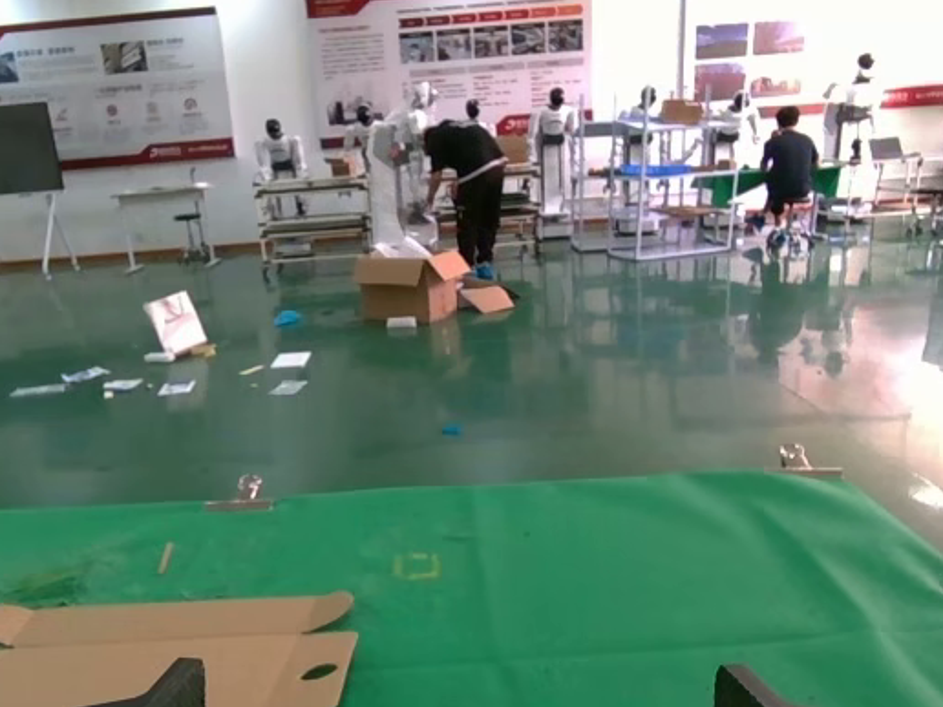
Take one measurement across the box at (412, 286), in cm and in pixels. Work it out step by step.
Real span ≈ 62.4 cm
Edges: (361, 288), (456, 286)
Span in pixels = √((456 − 361)² + (288 − 286)²) = 95 px
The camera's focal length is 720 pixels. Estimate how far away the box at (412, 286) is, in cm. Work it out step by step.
Depth = focal length × real span / span in pixels = 720 × 62.4 / 95 = 472.9 cm
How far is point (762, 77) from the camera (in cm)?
574.1
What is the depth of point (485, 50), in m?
6.01
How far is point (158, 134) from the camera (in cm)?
607.9
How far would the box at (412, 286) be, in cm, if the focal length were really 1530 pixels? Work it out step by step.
Depth = focal length × real span / span in pixels = 1530 × 62.4 / 95 = 1005.0 cm
